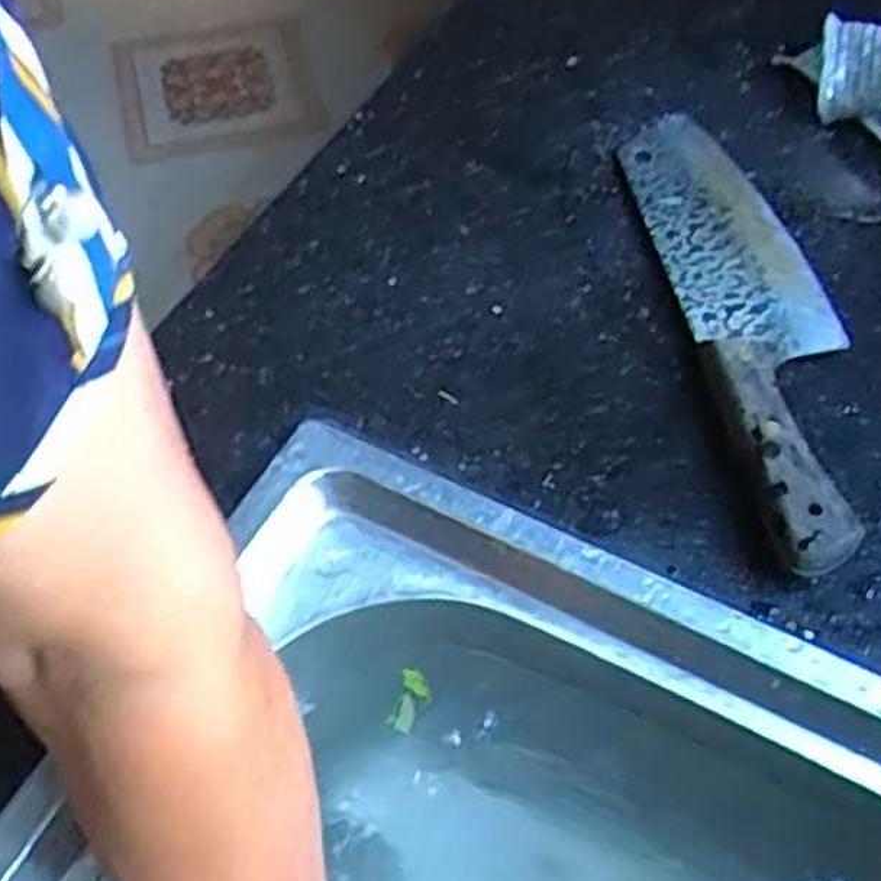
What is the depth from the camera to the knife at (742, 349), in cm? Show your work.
Opposite edges: (679, 115), (853, 557)
Real span across the view ≈ 23.9 cm
Apparent span = √((853 − 679)² + (557 − 115)²) = 475 px
Focal length ≈ 980 px
Distance = focal length × real span / apparent span = 980 × 23.9 / 475 = 49.3 cm
